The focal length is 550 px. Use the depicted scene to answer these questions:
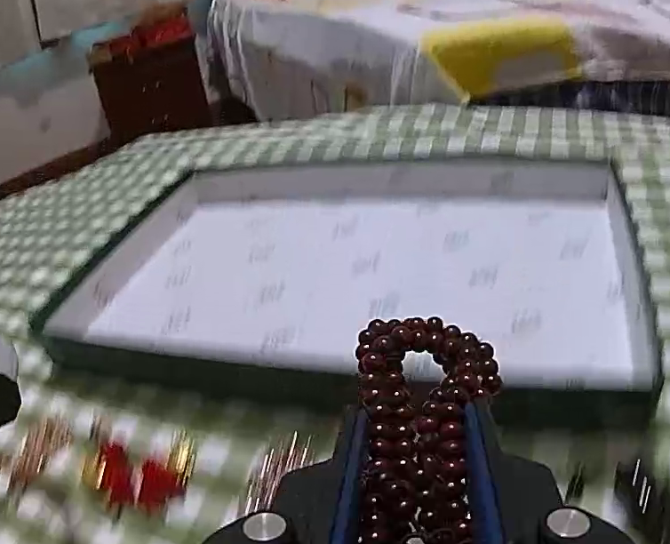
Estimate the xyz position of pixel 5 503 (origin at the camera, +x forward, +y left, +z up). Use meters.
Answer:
(0.224, 0.174, -0.114)

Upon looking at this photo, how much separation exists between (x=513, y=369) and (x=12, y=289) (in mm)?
406

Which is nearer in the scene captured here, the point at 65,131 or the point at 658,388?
the point at 658,388

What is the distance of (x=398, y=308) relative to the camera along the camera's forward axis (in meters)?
0.292

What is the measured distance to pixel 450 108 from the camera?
1.894ft

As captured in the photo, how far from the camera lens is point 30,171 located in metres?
2.392

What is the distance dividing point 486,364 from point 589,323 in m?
0.148

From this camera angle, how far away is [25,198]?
615mm

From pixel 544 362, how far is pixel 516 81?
0.500m

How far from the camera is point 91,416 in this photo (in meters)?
0.268

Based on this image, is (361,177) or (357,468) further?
(361,177)

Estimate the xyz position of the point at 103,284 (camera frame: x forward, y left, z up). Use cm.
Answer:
(35.1, 16.0, -0.7)

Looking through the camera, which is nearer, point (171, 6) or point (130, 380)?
point (130, 380)

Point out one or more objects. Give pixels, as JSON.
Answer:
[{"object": "dark bead bracelet", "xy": [426, 471]}]

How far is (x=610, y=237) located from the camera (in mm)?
305

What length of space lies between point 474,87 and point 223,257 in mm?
406

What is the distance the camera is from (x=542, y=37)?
2.014 ft

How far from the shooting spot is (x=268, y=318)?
0.307 metres
